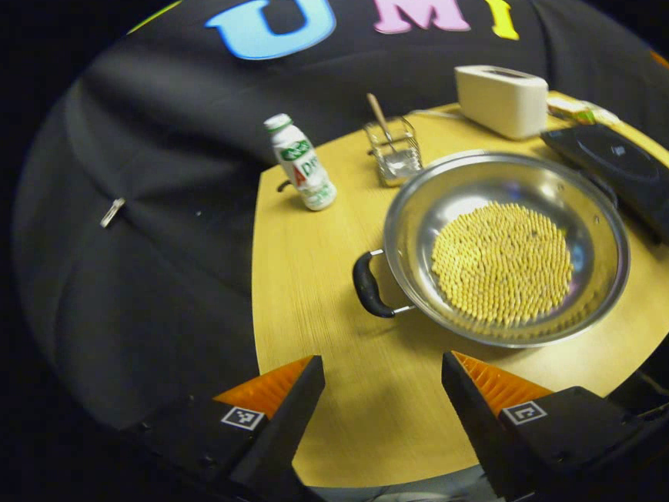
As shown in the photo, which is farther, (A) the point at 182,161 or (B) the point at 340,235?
(A) the point at 182,161

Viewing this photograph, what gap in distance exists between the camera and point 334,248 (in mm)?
371

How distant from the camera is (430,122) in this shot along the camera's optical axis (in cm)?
54.6

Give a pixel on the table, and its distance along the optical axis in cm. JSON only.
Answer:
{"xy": [318, 272], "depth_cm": 35.0}

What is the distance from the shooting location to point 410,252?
0.856 ft

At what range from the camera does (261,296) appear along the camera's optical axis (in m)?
0.358

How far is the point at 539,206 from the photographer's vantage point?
0.791 feet

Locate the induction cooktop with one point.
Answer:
(626, 173)

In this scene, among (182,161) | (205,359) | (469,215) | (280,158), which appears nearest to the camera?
(469,215)

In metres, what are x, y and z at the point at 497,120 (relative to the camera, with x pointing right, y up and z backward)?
(0.338, 0.327, -0.376)

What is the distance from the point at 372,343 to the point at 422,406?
0.098m

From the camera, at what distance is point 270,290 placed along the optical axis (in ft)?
1.180

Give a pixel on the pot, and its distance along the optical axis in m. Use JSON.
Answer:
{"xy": [506, 249], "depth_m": 0.242}

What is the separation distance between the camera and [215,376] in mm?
458

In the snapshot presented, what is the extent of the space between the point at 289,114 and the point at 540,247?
0.687 metres

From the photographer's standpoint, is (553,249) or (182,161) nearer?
(553,249)

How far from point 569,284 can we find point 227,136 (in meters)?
0.802

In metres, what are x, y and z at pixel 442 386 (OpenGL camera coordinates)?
(0.099, -0.154, -0.192)

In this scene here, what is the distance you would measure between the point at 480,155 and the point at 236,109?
61.0cm

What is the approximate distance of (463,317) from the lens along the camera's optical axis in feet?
0.709
